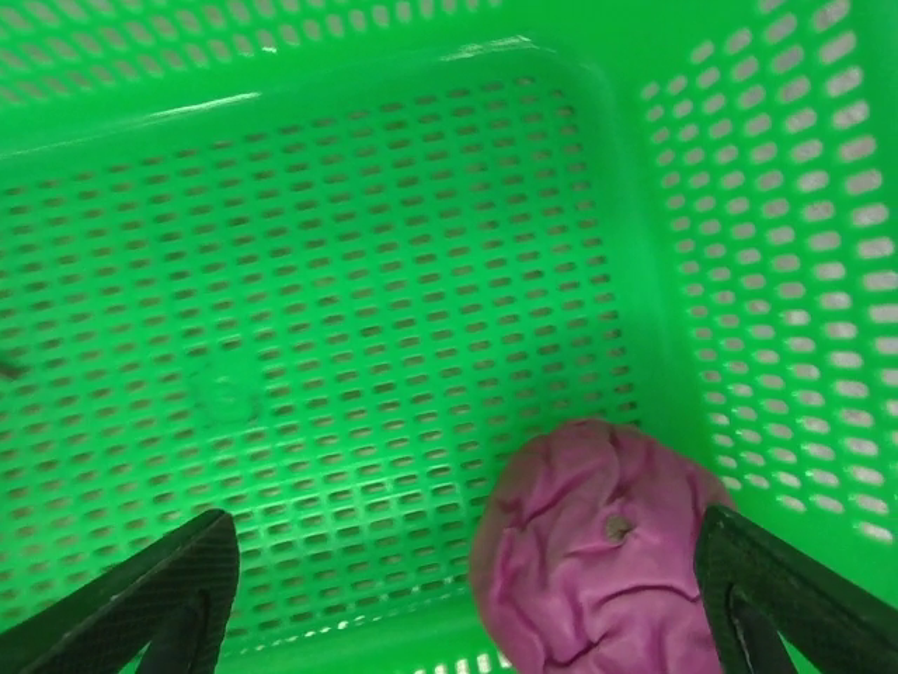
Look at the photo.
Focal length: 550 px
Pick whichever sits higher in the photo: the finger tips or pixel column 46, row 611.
the finger tips
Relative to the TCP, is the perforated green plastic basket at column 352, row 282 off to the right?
no
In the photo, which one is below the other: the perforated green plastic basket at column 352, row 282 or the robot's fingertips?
the robot's fingertips
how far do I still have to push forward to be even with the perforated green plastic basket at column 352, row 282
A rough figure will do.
around 11 centimetres
